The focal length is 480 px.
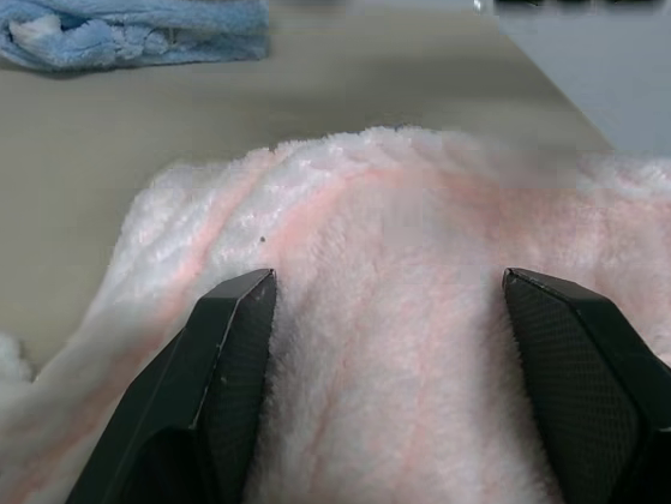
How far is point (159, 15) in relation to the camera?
27.0 centimetres

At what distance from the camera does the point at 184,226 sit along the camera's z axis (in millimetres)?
116

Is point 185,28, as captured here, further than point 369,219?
Yes

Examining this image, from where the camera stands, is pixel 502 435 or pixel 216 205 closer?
pixel 502 435

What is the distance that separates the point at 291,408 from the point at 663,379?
0.06 m

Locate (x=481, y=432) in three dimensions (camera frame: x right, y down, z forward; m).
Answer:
(0.025, 0.030, 0.078)

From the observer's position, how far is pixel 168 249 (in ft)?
0.37

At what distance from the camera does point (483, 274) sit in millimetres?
105

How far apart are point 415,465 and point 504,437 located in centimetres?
1.7

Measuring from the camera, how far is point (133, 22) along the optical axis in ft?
0.89

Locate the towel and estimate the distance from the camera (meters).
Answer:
(394, 233), 0.113 meters

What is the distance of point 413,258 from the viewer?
0.11 metres

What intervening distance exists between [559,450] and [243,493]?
4.9 cm

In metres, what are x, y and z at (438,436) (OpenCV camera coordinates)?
(0.017, 0.030, 0.077)

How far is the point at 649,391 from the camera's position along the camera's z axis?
0.196 feet

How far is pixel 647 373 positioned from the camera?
0.202 ft

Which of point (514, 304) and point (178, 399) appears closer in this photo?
point (178, 399)
